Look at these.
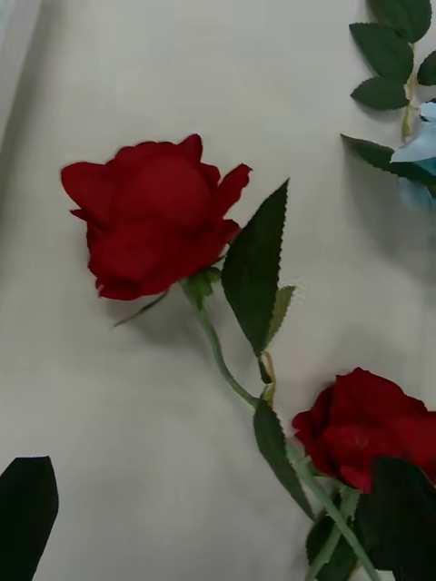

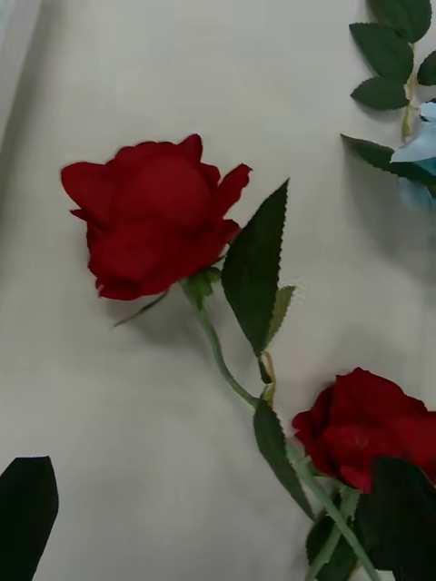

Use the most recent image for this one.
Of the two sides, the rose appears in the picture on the left.
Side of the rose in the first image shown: left.
